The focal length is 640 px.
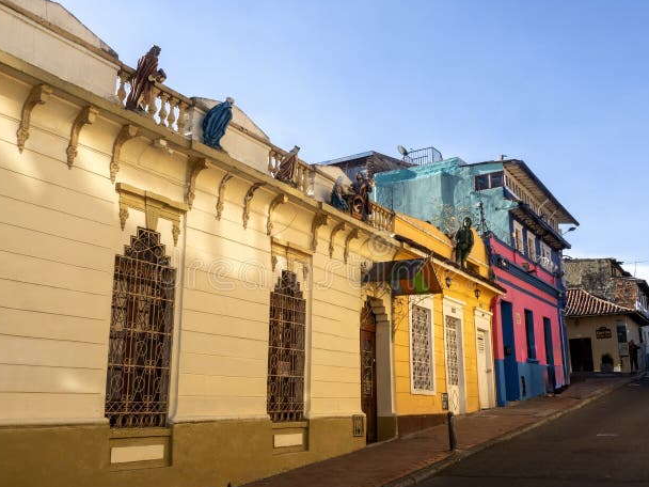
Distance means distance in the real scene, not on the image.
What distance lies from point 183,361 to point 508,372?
15760 millimetres

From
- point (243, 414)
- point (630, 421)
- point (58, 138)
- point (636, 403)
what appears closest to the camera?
point (58, 138)

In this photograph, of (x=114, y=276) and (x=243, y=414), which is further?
(x=243, y=414)

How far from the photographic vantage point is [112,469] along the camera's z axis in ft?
25.0

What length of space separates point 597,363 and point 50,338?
121 feet

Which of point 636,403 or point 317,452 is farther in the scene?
point 636,403

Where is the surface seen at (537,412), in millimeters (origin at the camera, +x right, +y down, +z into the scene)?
(5951, 4733, 17884)

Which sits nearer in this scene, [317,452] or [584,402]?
[317,452]

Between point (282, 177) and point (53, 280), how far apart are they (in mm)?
5142

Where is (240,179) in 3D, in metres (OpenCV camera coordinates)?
(-1.33, -1.01, 10.20)

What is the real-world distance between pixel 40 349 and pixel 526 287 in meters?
21.2

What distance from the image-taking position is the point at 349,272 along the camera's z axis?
44.1 ft

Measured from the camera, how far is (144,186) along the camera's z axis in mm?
8744

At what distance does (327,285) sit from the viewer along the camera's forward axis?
12.6 m

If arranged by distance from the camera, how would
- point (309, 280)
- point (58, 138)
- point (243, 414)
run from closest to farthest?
point (58, 138)
point (243, 414)
point (309, 280)

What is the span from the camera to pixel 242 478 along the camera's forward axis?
9.61 m

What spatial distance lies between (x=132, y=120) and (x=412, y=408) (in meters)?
9.81

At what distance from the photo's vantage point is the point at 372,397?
1412 cm

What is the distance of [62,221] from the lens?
7.57m

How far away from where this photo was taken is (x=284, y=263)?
37.8 ft

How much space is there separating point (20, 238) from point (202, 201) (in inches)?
121

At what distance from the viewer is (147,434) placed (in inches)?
321

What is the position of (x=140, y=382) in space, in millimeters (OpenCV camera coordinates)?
(-2435, 1843, 8389)
